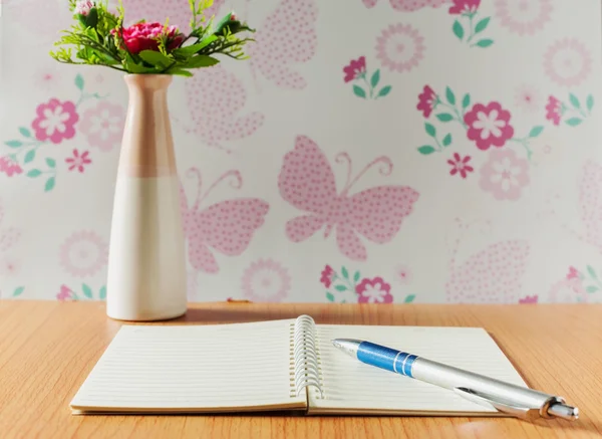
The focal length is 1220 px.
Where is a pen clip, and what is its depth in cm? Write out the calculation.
Pixel: (498, 404)
Edge pixels: (454, 390), (539, 417)
Size in pixels = √((539 - 454)² + (417 - 390)²) = 89 px
Real size ≈ 4.2 cm
Distance from the camera = focal length × real size / size in pixels = 1220 × 4.2 / 89 = 57.6 cm
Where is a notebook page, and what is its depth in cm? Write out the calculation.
Pixel: (194, 370)
Edge pixels: (85, 380), (288, 362)
Size in pixels = √((288 - 85)² + (380 - 362)²) = 204 px
Real size ≈ 10.5 cm
Distance from the camera = focal length × real size / size in pixels = 1220 × 10.5 / 204 = 62.8 cm
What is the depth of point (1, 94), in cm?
80.4
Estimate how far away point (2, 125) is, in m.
0.81
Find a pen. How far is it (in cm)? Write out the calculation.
Pixel: (461, 381)
Edge pixels: (332, 341), (577, 417)
Size in pixels = √((577 - 332)² + (417 - 341)²) = 257 px
Real size ≈ 12.3 cm
Distance from the camera = focal length × real size / size in pixels = 1220 × 12.3 / 257 = 58.4 cm
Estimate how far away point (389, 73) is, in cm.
80.3
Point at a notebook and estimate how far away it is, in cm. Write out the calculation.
Pixel: (279, 372)
Edge pixels: (82, 384), (512, 368)
Size in pixels = √((512 - 82)² + (384 - 368)²) = 430 px
Real size ≈ 22.0 cm
Distance from the camera = focal length × real size / size in pixels = 1220 × 22.0 / 430 = 62.4 cm
